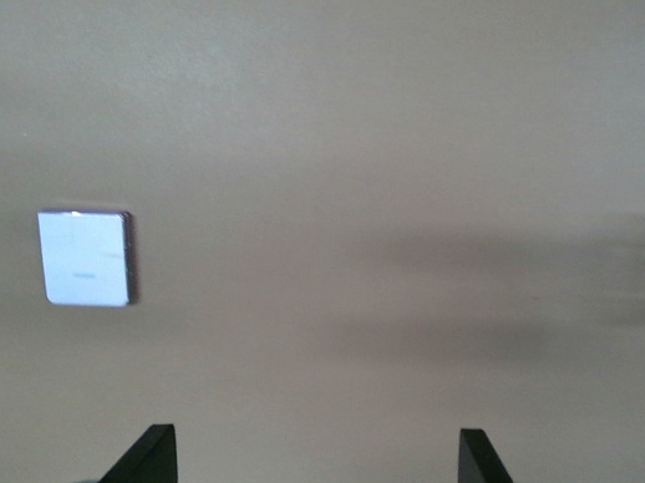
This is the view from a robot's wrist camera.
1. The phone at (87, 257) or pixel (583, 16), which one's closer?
Pixel (583, 16) sits closer.
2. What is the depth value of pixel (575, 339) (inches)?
Roughly 16.8 inches from the viewpoint.
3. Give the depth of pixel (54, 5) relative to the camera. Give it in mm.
416 millimetres, roughly.
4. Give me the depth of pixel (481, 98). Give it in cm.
It's roughly 39.8 centimetres from the lens.
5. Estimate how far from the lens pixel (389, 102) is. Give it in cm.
About 40.6 centimetres from the camera.
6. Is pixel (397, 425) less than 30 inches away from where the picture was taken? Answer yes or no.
Yes.
